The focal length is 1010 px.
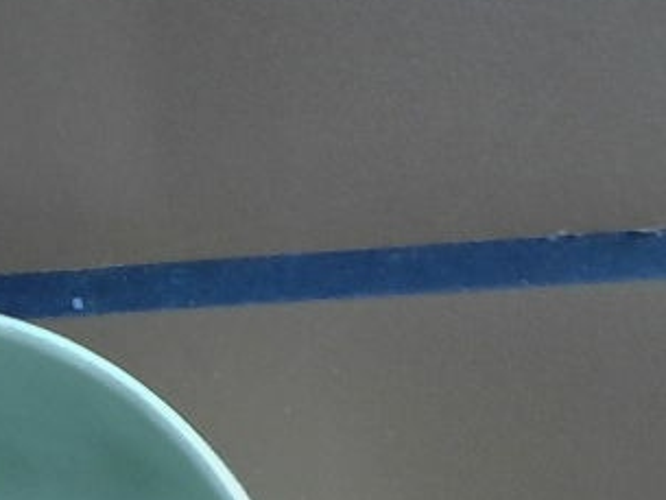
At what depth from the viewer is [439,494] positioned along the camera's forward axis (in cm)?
20.0

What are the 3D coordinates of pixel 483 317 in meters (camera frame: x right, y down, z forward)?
(0.030, 0.014, 0.203)

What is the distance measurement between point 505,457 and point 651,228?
0.054m

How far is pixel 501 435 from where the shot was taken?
200 mm

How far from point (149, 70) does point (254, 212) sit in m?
0.039

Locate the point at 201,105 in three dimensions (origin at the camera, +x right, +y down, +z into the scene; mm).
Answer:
(-28, -30, 214)

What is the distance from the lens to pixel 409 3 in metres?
0.211

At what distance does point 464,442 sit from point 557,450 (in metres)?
0.018

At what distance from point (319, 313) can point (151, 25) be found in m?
0.072

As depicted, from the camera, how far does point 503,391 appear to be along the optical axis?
201mm

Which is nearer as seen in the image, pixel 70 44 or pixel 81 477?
pixel 81 477

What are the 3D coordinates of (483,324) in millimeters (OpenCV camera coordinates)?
(30, 15, 203)

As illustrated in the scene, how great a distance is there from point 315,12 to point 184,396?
3.34 inches

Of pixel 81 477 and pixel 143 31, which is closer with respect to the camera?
pixel 81 477

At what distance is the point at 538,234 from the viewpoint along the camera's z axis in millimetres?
204

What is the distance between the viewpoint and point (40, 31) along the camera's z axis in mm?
220

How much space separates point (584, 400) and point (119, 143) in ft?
0.361

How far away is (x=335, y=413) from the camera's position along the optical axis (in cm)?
20.4

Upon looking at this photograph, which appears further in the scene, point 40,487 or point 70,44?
point 70,44

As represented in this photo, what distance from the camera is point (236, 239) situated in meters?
0.210

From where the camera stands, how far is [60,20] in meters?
0.220
